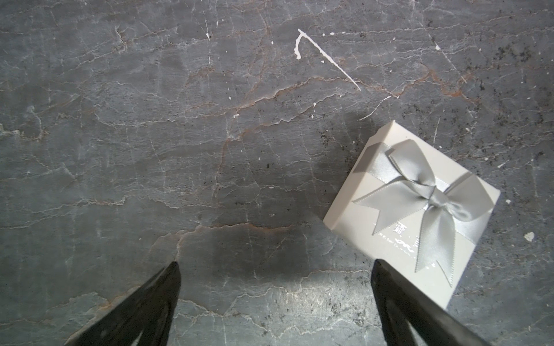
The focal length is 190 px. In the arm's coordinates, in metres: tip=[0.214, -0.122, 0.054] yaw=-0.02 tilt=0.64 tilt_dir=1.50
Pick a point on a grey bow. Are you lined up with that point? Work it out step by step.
Grey bow: at (458, 208)
Spot straight below the gripper: (274, 250)
Gap right in the image ≈ 0.102 m
Gap up in the image ≈ 0.029 m
Image right, in the arm's axes = (cos(yaw), sin(yaw)) = (cos(-0.02), sin(-0.02)) = (1.000, -0.020)
Image up, in the arm's axes = (-sin(yaw), cos(yaw)) = (0.020, 1.000)
Move = gap right × image right + gap up × image up = 0.102 × (1.000, -0.020) + 0.029 × (0.020, 1.000) = (0.103, 0.027) m
Target = tip + move = (0.214, -0.122) + (0.103, 0.027) = (0.317, -0.095) m
Length of the move = √(0.103² + 0.027²) = 0.106 m
Lined up (within 0.02 m)? 0.106 ≥ 0.02, so no
